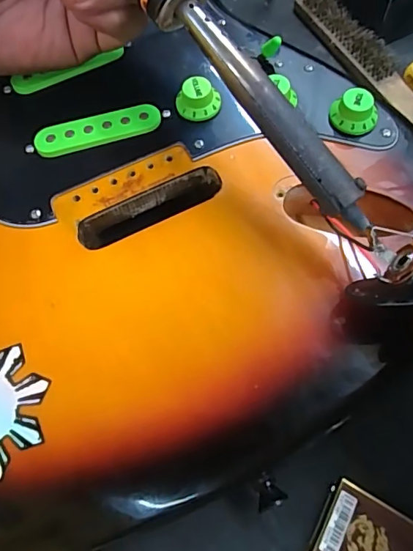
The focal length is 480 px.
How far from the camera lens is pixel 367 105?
0.236 metres

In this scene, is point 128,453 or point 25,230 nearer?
point 128,453

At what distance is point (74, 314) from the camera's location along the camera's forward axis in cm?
22.5

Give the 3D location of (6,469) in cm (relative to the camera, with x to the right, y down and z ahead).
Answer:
(-8.2, 7.7, 21.0)

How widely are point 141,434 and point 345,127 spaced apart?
177 millimetres

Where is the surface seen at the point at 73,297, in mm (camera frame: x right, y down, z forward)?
(-62, 9, 227)

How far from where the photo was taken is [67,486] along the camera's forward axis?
209 mm

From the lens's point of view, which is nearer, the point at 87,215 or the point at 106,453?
the point at 106,453

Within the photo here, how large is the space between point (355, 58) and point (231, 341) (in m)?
0.225

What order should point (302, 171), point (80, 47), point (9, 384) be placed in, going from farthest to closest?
point (80, 47) > point (9, 384) > point (302, 171)

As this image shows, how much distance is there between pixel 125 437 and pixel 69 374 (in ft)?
0.118

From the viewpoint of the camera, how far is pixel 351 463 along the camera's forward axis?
0.788 ft

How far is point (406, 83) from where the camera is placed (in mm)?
306

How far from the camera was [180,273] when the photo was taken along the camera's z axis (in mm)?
229

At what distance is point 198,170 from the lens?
9.88 inches

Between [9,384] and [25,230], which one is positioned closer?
[9,384]

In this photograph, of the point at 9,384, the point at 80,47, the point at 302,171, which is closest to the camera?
the point at 302,171

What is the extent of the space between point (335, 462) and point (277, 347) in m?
0.069

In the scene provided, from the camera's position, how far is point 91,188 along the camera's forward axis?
0.247 meters

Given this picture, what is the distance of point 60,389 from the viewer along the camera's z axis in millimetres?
214

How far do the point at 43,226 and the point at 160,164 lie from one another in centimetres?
6.8

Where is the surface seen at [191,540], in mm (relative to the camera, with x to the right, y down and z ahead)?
(-7, 115, 233)
